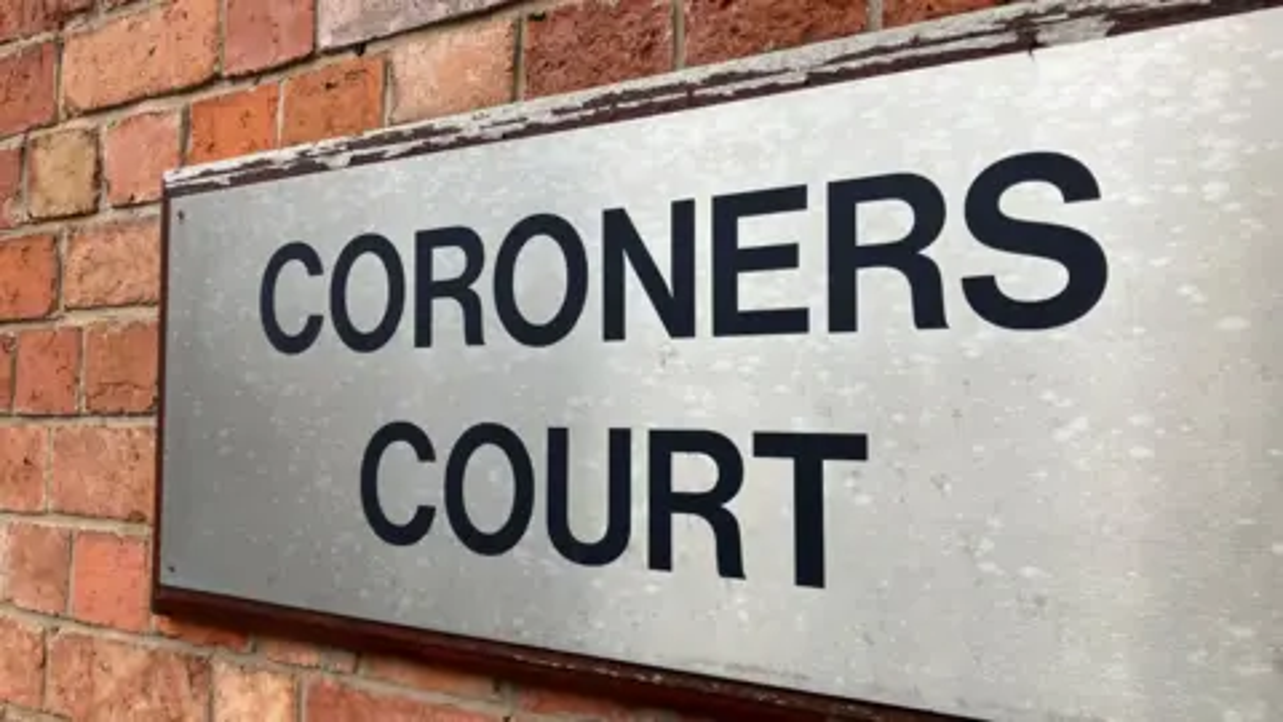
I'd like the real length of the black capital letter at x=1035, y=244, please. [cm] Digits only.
9.0

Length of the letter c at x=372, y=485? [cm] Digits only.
7.5

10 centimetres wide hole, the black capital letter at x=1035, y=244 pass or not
Yes.

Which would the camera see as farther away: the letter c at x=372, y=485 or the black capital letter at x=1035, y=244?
letter c

